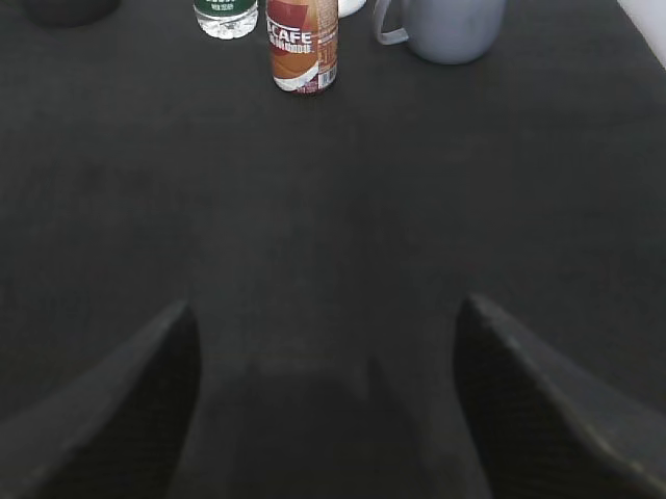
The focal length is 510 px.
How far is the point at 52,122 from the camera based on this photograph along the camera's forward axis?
0.39 m

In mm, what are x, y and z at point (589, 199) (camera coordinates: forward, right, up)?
(339, 167, 21)

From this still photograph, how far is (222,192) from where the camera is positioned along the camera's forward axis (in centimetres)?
34.9

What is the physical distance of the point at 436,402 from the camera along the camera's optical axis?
0.867ft

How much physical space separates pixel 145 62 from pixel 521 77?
31.2 cm

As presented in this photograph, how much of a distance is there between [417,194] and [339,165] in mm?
59

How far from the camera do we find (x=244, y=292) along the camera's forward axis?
11.94 inches

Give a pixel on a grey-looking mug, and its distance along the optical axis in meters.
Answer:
(449, 26), 0.400 meters

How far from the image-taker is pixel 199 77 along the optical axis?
0.42 meters

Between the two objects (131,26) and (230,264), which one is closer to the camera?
(230,264)

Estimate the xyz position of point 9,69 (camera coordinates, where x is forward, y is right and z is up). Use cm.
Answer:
(43.3, -27.4, 13.6)

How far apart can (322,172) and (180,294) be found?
12.7cm

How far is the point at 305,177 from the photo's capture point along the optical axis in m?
0.36

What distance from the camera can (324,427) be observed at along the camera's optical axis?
25.8 centimetres

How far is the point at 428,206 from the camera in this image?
0.34m

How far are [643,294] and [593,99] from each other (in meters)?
0.17

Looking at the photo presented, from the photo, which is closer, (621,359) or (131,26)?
(621,359)

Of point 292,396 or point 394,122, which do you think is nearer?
point 292,396
